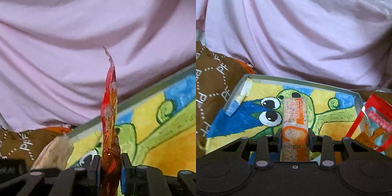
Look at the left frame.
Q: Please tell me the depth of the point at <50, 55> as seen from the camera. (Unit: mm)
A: About 508 millimetres.
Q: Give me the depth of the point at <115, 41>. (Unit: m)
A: About 0.418 metres.
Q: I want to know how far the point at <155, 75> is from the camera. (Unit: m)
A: About 0.374 metres.
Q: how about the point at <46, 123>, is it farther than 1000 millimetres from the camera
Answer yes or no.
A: No.
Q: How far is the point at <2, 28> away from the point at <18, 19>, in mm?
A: About 94 millimetres.
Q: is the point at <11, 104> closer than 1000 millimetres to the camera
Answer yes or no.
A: Yes.
